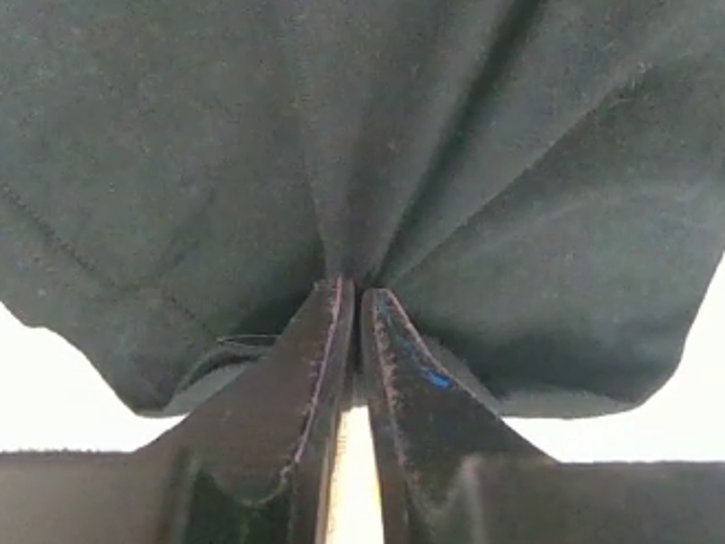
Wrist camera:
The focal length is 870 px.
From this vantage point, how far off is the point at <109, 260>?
About 162 millimetres.

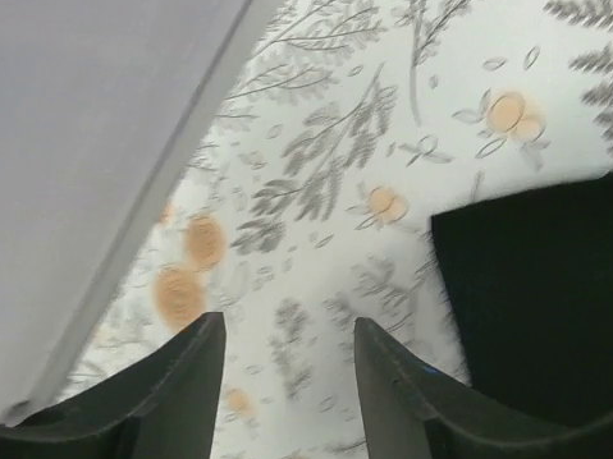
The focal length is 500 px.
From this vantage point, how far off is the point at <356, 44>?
About 212 millimetres.

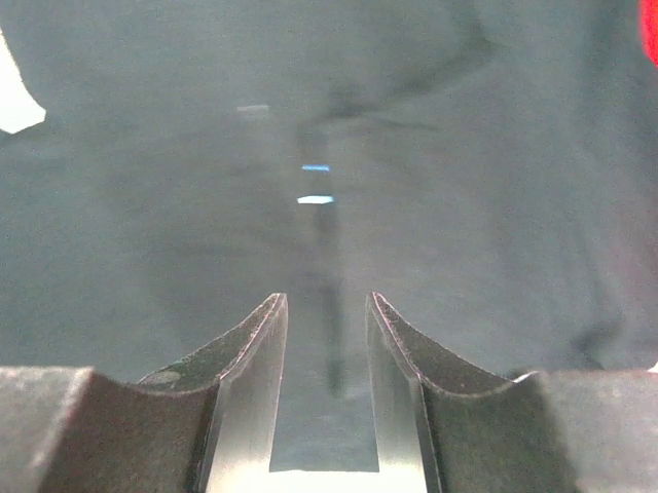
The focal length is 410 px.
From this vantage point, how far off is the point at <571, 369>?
About 306 millimetres.

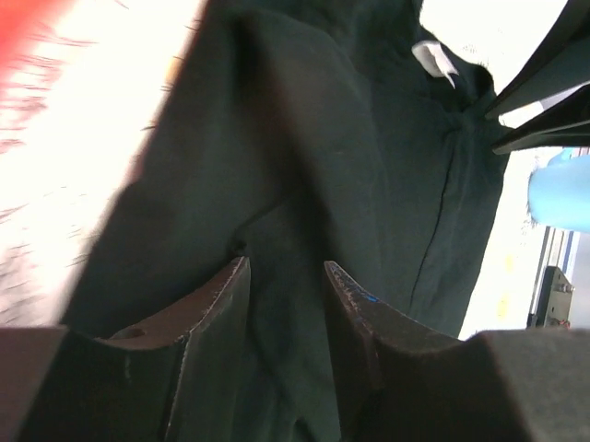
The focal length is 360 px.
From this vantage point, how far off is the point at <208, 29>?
About 149 millimetres.

